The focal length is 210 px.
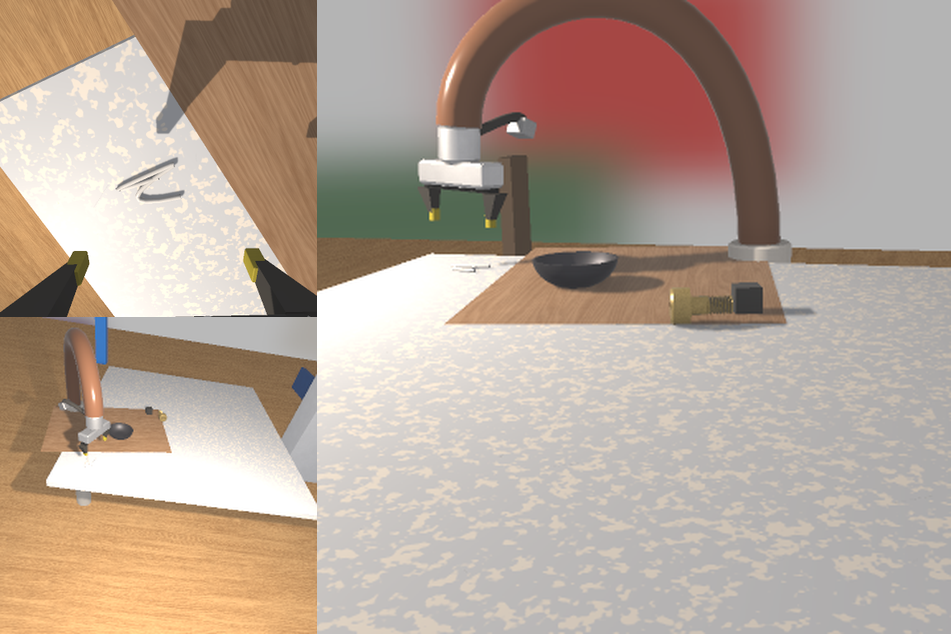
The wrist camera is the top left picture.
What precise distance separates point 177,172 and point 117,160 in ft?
0.180

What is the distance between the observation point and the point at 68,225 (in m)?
0.221

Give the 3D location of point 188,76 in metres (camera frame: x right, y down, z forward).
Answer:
(0.023, -0.062, 0.162)

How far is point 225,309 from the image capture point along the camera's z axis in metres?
0.257

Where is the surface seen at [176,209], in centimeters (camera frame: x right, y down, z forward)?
(1.8, 5.0, 20.7)

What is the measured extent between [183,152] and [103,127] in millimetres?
71

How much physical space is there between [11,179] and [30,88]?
8.7cm

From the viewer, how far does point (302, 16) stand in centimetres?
14.4

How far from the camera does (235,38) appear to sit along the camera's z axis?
0.495 feet

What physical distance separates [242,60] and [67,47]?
0.798 metres

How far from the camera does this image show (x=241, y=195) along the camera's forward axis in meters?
0.198

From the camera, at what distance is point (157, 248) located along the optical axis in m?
0.226

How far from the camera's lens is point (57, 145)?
189 mm

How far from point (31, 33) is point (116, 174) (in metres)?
0.832

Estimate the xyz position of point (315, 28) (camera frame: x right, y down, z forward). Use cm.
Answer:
(11.1, -9.2, 14.6)

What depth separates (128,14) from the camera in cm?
15.0

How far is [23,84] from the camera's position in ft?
2.736
